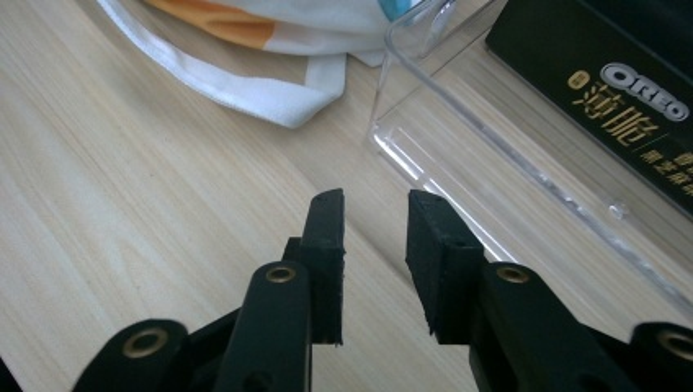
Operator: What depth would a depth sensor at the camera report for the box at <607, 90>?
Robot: 181 millimetres.
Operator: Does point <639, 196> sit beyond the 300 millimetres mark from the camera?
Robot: No.
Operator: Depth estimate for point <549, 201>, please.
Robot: 195 millimetres.
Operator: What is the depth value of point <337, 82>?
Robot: 203 millimetres.
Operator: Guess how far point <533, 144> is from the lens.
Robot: 206 millimetres.
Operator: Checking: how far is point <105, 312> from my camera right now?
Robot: 164 millimetres.
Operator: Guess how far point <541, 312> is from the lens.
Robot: 60 millimetres.
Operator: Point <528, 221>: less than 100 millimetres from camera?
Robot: No.
